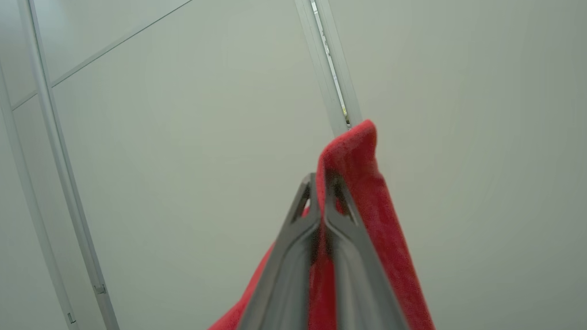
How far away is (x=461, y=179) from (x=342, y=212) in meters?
0.579

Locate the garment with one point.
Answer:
[359,181]

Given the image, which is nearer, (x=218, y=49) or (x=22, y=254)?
(x=218, y=49)

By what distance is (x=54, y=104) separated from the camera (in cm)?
98.6

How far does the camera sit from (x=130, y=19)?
32.42 inches

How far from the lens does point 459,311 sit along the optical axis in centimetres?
58.8

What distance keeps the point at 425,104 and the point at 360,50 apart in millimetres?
186

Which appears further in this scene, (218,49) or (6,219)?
(6,219)

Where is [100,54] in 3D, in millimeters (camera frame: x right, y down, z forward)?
(-586, -338, 887)

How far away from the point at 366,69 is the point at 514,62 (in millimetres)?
283

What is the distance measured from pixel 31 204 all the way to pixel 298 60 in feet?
3.136

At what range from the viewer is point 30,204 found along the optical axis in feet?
3.052

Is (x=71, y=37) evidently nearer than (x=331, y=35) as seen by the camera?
No

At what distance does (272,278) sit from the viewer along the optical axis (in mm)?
65

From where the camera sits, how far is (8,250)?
2.781ft

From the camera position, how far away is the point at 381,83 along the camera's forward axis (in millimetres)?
604

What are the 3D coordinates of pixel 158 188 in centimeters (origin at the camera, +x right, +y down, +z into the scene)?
(-38.7, 6.9, 85.4)

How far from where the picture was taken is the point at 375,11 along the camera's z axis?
0.594m
